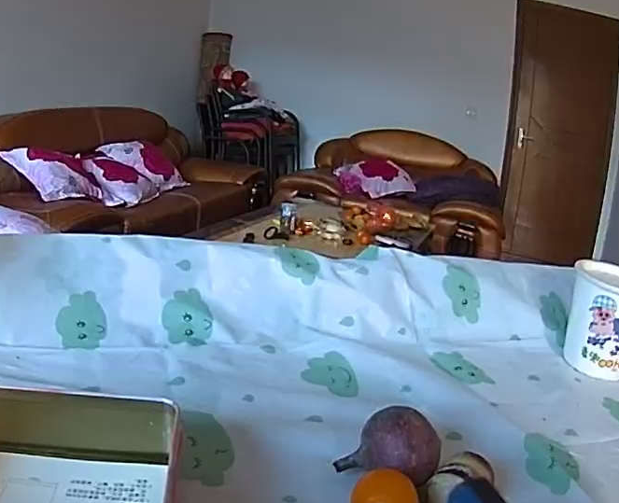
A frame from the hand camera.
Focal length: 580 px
Operator: I'd like the distance from the camera to pixel 497,236. (Unit: m)
Robot: 3.51 m.
Operator: Taking pixel 486,326 as the closer one, how much farther is pixel 225,99 in m?
Robot: 3.82 m.
Operator: i need the depth for the round table at 130,328
(Unit: m)
Robot: 0.46 m.
Operator: Ranking pixel 403,222 and pixel 485,236 by distance from the camera, which comes out farther?
Robot: Pixel 485,236.
Operator: Kindly provide the distance between pixel 403,222 and the round table at 130,328. (Unit: m)
Robot: 2.28 m.
Operator: does pixel 501,8 exceed 2 m in distance from the camera
Yes or no?
Robot: Yes.
